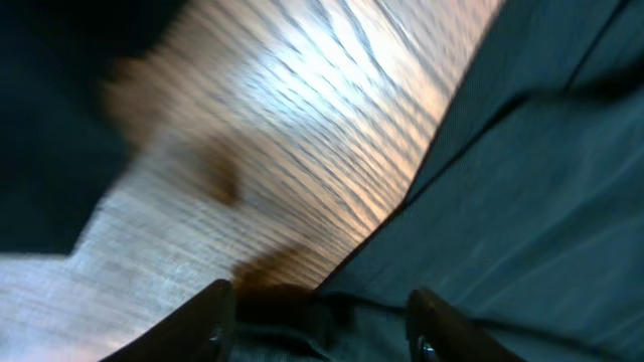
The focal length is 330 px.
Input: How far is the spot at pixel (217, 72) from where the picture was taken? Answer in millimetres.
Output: 98
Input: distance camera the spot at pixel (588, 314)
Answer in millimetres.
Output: 207
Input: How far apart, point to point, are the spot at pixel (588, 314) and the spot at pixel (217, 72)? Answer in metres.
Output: 0.26
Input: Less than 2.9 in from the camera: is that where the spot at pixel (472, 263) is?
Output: no
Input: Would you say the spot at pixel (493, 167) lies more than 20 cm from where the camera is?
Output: no
